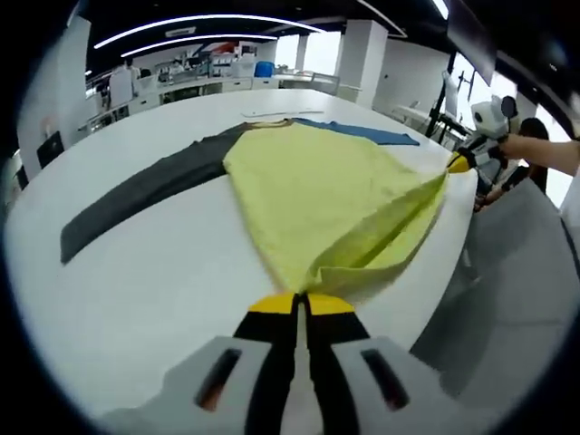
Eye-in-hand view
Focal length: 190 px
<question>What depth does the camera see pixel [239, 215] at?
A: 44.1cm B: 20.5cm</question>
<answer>B: 20.5cm</answer>
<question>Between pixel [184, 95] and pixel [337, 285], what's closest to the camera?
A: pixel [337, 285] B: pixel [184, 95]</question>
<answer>A: pixel [337, 285]</answer>
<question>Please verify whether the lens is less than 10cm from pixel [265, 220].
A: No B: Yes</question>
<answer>A: No</answer>
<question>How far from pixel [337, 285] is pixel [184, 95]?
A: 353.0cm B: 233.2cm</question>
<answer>A: 353.0cm</answer>
